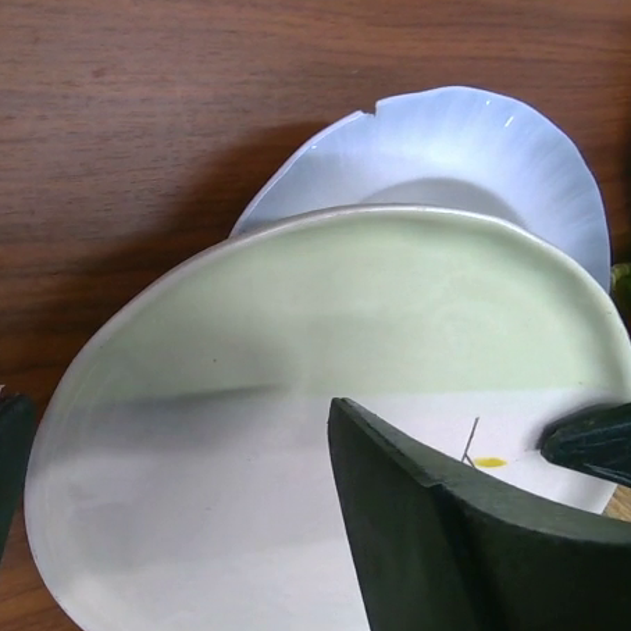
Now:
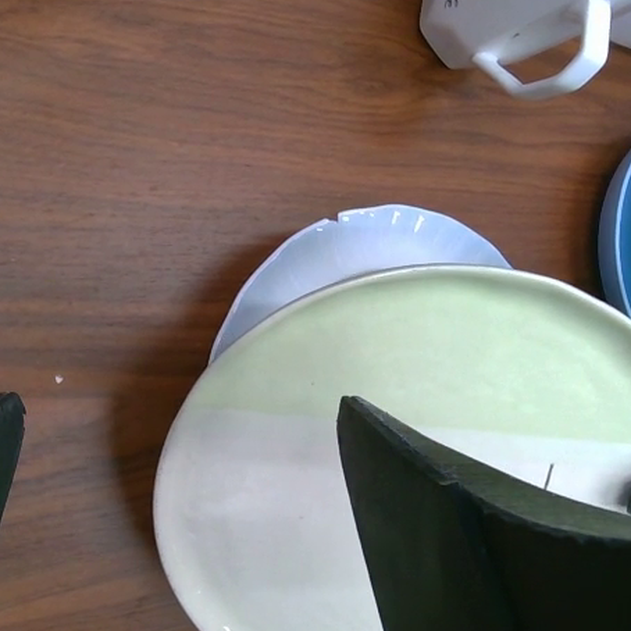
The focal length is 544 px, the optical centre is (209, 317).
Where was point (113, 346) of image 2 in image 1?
[60, 302]
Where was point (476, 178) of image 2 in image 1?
[527, 41]
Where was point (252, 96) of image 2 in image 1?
out of view
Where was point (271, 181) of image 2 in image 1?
[265, 54]
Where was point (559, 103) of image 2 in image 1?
out of view
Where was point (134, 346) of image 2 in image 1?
[88, 299]
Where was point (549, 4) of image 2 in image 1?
out of view
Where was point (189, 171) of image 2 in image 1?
[149, 44]
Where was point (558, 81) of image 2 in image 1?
out of view
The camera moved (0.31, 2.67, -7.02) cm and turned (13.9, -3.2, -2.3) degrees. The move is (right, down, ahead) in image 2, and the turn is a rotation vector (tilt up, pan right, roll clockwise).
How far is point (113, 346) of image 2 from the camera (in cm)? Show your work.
In image 1: (60, 302)
Lens distortion: small
Corrected for the turn = (60, 302) rotated by (-13.9, 3.2, 2.3) degrees = (88, 430)
Disparity in y = 430 - 346 = 84 px
Pixels from centre = 430 - 317 = 113 px
Depth = (focal length * move down - pixels from centre * move ahead) / disparity = (544 * 2.67 - 113 * (-7.02)) / 84 = (1452.48 - (-793.26)) / 84 = 2245.74 / 84 = 26.7 cm
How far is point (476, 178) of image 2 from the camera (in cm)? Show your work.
In image 1: (527, 41)
Lens distortion: small
Corrected for the turn = (527, 41) rotated by (-13.9, 3.2, 2.3) degrees = (548, 198)
Disparity in x = 548 - 476 = 72 px
Pixels from centre = 548 - 209 = 339 px
Depth = (focal length * move right - pixels from centre * move ahead) / disparity = (544 * 0.31 - 339 * (-7.02)) / 72 = (168.64 - (-2379.78)) / 72 = 2548.42 / 72 = 35.4 cm
